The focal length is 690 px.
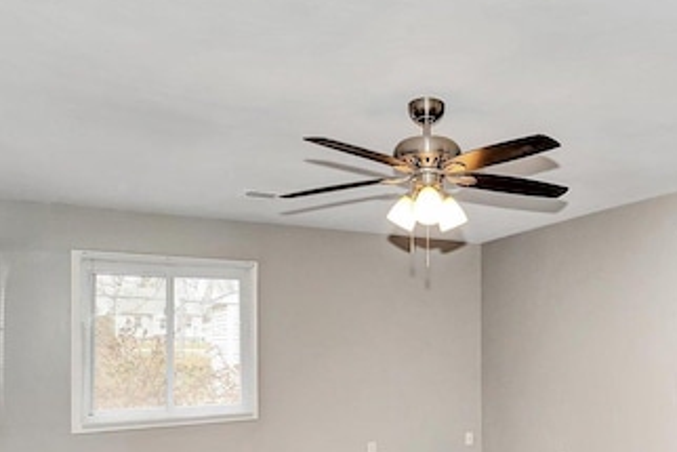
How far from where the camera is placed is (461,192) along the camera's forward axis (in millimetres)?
4570

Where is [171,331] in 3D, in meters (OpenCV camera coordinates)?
(-1.31, 0.86, 5.85)

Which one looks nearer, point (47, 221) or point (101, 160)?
point (101, 160)

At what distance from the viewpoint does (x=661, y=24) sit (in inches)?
85.1

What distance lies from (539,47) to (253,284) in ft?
13.5

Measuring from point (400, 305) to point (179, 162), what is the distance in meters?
2.96

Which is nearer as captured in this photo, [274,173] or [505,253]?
[274,173]

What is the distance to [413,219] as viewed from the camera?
2.98 m

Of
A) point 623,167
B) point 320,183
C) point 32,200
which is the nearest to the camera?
point 623,167

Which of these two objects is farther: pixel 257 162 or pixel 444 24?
pixel 257 162

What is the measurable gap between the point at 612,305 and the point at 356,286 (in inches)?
93.7

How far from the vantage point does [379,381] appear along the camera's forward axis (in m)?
6.38

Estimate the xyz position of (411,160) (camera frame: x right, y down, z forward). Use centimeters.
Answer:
(31, -26, 287)

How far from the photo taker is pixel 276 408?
6.01m

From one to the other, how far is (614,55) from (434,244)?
4.38 m

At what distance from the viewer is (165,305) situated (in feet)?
19.3

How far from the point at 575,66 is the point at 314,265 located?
159 inches

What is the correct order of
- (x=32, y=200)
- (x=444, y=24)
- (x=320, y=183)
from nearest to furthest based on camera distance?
(x=444, y=24) < (x=320, y=183) < (x=32, y=200)

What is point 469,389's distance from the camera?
263 inches

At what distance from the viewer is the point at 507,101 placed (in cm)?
292

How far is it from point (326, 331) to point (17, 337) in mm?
2348

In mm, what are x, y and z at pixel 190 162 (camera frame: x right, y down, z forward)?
(-820, -348, 4222)

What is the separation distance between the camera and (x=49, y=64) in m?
2.83
